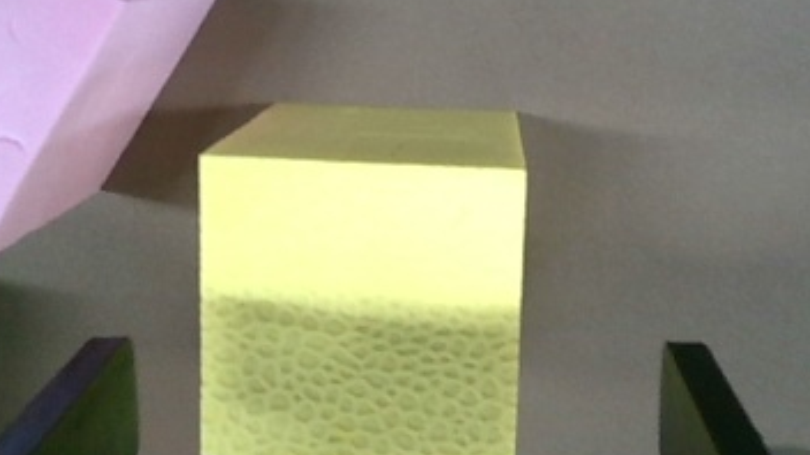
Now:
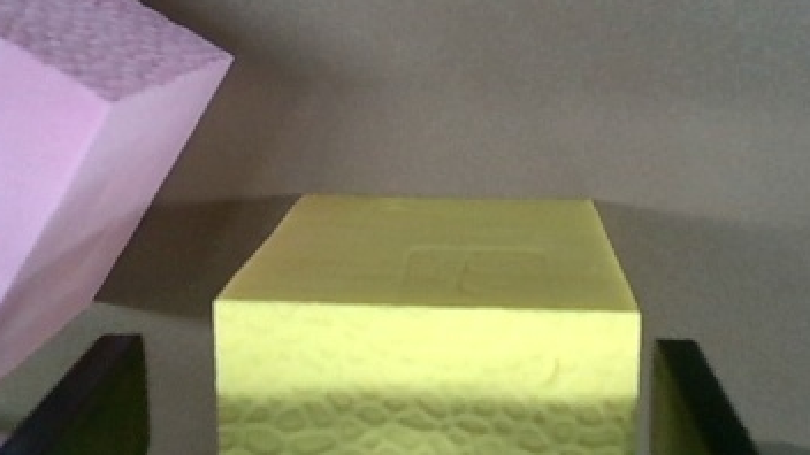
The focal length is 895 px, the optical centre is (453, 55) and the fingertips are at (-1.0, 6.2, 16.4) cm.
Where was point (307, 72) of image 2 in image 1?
[282, 1]
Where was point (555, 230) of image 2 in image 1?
[478, 127]
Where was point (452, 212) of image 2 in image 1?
[397, 116]
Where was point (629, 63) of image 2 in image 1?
out of view
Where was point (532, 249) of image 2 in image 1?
[456, 137]
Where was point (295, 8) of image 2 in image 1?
out of view
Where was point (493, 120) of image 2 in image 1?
[436, 44]
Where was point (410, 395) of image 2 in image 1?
[349, 238]
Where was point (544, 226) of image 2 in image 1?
[470, 124]
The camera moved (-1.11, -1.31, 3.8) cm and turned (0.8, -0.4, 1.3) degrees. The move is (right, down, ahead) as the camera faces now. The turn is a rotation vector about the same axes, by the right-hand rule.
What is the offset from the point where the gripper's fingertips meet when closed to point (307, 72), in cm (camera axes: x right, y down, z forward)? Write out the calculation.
Same point in image 1: (282, 1)
Lens distortion: small
Corrected for the turn = (282, 1) rotated by (-0.8, 0.4, -1.3) degrees = (288, 17)
Disparity in y = 17 - 72 = -55 px
Pixels from centre = 17 - 55 = -38 px
Depth = (focal length * move down - pixels from centre * move ahead) / disparity = (895 * (-1.31) - (-38) * 3.8) / (-55) = (-1172.45 - (-144.4)) / (-55) = -1028.05 / (-55) = 18.7 cm
Right of the camera = (x - centre x) * depth / focal length = (307 - 453) * 18.7 / 895 = -3.1 cm
Down from the camera = (y - centre y) * depth / focal length = (72 - 55) * 18.7 / 895 = 0.4 cm
Offset = (right, down, depth) - fingertips = (-3.1, 0.4, 18.7) - (-1.0, 6.2, 16.4) = (-2.1, -5.8, 2.3) cm
Between the fingers? no
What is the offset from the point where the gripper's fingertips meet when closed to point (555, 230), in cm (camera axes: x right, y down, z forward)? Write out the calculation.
Same point in image 1: (478, 127)
Lens distortion: small
Corrected for the turn = (478, 127) rotated by (-0.8, 0.4, -1.3) degrees = (486, 139)
Disparity in y = 139 - 230 = -91 px
Pixels from centre = 139 - 55 = 84 px
Depth = (focal length * move down - pixels from centre * move ahead) / disparity = (895 * (-1.31) - 84 * 3.8) / (-91) = (-1172.45 - 319.2) / (-91) = -1491.65 / (-91) = 16.4 cm
Right of the camera = (x - centre x) * depth / focal length = (555 - 453) * 16.4 / 895 = 1.9 cm
Down from the camera = (y - centre y) * depth / focal length = (230 - 55) * 16.4 / 895 = 3.2 cm
Offset = (right, down, depth) - fingertips = (1.9, 3.2, 16.4) - (-1.0, 6.2, 16.4) = (2.9, -3.0, 0.0) cm
Between the fingers? no
